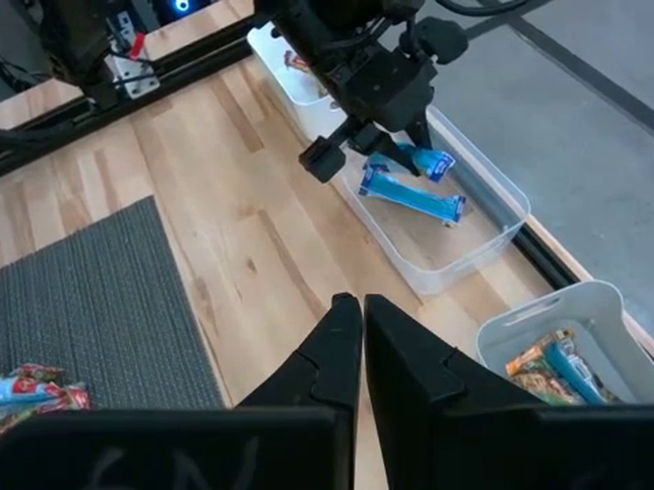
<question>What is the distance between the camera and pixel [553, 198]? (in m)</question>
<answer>1.462 metres</answer>
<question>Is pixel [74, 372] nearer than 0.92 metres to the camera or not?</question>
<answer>yes</answer>
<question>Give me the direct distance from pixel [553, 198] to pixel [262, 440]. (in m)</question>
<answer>1.624 metres</answer>
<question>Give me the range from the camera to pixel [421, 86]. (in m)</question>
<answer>0.351 metres</answer>
